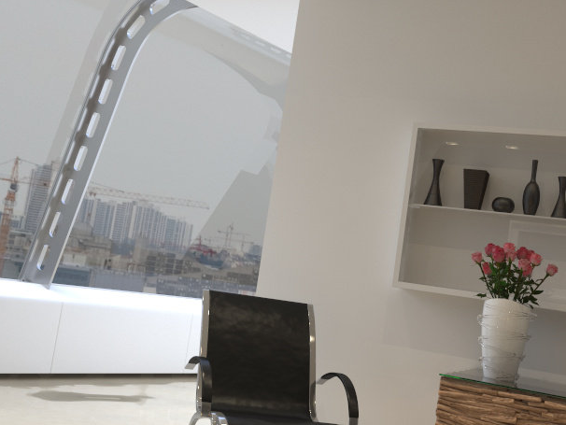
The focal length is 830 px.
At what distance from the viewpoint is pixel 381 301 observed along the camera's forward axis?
4726mm

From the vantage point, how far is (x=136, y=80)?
715 centimetres

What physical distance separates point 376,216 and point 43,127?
3.16 metres

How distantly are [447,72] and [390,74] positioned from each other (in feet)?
1.12

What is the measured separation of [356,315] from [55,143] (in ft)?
10.7

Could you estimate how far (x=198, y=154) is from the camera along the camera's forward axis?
8001 millimetres

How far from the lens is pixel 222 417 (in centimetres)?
363

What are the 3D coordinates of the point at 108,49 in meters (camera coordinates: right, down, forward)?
(-1.44, -1.35, 6.78)

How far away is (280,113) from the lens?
8.64 meters

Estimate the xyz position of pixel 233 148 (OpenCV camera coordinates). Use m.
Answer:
(-0.49, -0.64, 8.34)

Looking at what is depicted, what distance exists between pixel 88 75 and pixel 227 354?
3369 millimetres

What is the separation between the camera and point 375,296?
4.74 meters

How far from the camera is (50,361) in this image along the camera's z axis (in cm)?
668

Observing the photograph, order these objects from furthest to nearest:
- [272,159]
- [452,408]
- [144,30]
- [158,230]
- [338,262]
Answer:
[272,159] > [158,230] > [144,30] > [338,262] > [452,408]

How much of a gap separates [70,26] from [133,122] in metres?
1.11

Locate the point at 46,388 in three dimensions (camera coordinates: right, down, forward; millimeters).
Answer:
(-1785, 1321, 6304)

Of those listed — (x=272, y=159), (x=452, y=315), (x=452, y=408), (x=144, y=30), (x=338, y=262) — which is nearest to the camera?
(x=452, y=408)

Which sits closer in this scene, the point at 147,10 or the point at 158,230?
the point at 147,10

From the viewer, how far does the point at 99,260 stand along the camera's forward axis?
7564 mm

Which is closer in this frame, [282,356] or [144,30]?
[282,356]

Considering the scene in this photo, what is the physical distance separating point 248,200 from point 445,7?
4328 mm

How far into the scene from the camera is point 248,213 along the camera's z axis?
29.0 ft
